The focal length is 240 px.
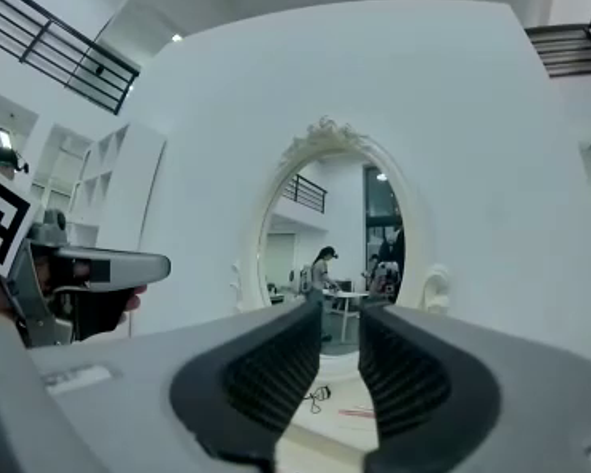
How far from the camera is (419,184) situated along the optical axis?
1.731ft

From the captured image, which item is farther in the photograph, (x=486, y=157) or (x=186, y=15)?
(x=186, y=15)

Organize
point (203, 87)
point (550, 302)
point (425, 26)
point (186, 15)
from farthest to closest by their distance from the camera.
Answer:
point (186, 15)
point (203, 87)
point (425, 26)
point (550, 302)

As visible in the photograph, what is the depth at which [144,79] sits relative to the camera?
2345 mm

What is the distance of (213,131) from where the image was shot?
109.2 centimetres

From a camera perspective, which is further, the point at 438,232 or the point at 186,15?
the point at 186,15

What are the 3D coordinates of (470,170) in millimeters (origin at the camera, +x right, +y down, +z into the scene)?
(414, -142, 459)

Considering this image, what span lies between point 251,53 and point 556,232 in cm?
150.4

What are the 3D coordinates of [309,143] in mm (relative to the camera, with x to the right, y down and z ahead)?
(36, -283, 694)

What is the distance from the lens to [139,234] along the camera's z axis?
4.500 ft

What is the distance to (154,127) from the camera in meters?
1.619

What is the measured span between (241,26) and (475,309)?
1.975m

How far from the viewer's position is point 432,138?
51.7 centimetres

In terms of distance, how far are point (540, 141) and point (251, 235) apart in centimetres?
87.5

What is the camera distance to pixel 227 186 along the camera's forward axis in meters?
0.941

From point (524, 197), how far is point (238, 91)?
122.5cm

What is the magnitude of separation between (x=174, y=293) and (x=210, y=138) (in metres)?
0.721

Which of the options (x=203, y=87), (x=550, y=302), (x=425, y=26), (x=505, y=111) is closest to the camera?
(x=550, y=302)

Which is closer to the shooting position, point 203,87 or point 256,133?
point 256,133

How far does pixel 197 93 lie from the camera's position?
132.3cm

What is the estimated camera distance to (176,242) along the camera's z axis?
1.089 metres

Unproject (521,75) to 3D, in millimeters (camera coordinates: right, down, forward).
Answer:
(614, -412, 376)

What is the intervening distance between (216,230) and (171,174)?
0.588 metres
